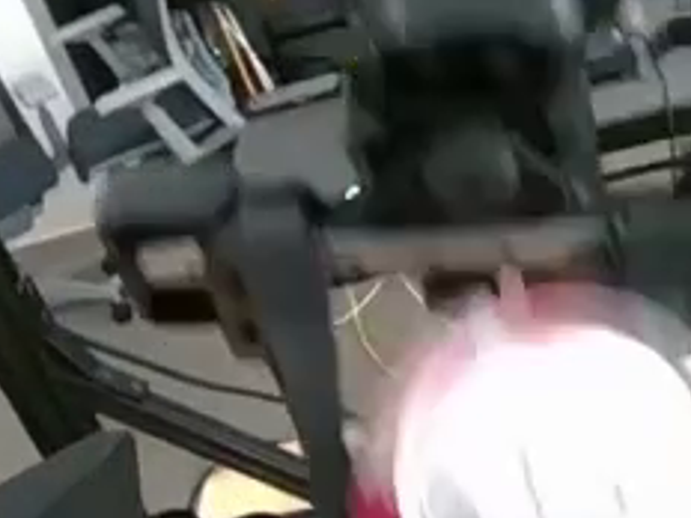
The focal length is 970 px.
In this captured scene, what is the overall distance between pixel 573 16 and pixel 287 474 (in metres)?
0.506

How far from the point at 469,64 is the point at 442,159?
0.094 feet

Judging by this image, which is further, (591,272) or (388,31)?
(591,272)

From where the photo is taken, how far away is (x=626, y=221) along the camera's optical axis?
239 mm

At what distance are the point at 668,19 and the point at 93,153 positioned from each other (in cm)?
215.7

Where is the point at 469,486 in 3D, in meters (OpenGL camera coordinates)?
(0.019, -0.035, -0.146)

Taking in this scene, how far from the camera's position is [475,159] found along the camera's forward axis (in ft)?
0.781

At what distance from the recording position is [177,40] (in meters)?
2.899

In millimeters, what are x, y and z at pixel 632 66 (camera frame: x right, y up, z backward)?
(306, 203, -1010)

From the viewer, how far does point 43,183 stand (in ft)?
9.958

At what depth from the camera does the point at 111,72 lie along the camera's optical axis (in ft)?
10.867

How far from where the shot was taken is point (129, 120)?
2.820 m

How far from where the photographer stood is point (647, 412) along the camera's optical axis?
5.61 inches

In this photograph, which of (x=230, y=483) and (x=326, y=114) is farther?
(x=326, y=114)

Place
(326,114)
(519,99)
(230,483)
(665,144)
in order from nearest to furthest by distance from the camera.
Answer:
(519,99)
(230,483)
(665,144)
(326,114)

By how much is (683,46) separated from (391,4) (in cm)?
91.4

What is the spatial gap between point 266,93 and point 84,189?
5.145ft

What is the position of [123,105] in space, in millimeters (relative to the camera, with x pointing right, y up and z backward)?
(-613, 427, -2780)

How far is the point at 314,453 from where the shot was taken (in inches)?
8.75

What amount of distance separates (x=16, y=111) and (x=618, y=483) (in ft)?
10.724

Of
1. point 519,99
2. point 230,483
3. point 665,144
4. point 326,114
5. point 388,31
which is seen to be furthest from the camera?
point 326,114

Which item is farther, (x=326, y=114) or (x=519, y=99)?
(x=326, y=114)

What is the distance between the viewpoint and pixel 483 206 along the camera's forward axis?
242 millimetres
